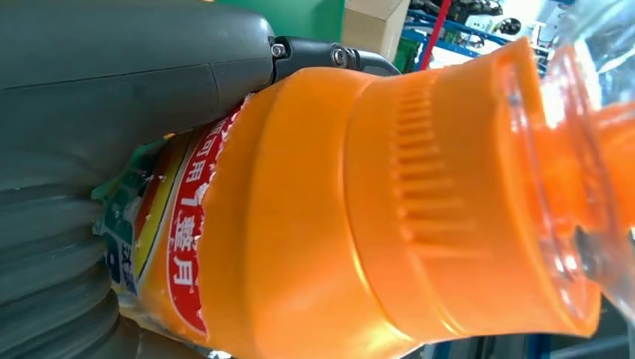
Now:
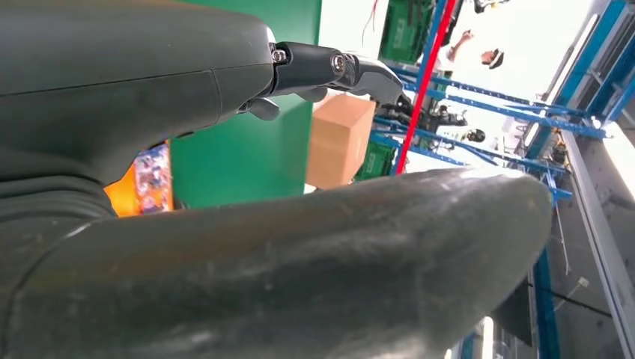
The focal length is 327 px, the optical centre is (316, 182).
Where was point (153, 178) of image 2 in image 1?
hidden
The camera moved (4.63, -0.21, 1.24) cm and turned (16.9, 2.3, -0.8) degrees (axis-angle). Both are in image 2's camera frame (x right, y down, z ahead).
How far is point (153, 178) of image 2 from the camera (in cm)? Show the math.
Same point in image 1: hidden, so can't triangulate
Estimated depth ≈ 35.5 cm
